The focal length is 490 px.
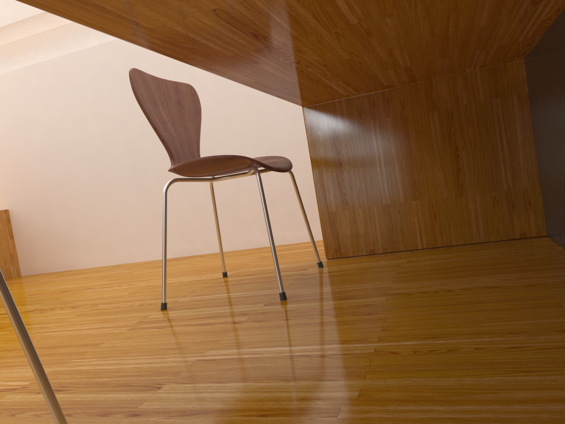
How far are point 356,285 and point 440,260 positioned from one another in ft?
1.02

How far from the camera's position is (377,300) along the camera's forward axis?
112cm

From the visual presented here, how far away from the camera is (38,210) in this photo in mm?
2908

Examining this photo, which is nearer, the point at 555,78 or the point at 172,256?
the point at 555,78

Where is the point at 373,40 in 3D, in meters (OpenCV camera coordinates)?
(0.19, -0.36, 1.01)

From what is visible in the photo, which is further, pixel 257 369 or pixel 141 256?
pixel 141 256

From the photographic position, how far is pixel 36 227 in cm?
293

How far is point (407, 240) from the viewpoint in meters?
1.68

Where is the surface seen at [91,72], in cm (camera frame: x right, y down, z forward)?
(-105, -77, 269)

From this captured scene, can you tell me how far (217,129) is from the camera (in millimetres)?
2494

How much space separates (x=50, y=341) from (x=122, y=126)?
1.67 m

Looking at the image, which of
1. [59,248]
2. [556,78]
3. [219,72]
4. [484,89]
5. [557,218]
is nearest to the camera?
[219,72]

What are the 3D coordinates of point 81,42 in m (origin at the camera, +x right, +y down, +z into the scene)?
(-1.21, -1.02, 2.95)

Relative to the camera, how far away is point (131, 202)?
2.70 meters

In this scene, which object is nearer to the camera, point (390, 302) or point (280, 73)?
point (390, 302)

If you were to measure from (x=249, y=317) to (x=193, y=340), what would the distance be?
6.3 inches

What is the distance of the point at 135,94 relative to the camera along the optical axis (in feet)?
4.45

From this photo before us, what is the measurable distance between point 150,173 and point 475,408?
2318 millimetres

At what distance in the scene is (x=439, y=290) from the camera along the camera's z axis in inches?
44.0

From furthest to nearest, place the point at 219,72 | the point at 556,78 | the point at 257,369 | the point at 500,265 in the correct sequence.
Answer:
1. the point at 500,265
2. the point at 556,78
3. the point at 219,72
4. the point at 257,369

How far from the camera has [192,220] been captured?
8.50 feet

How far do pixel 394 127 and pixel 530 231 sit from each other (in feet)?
1.80

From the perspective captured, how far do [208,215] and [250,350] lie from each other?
1704mm
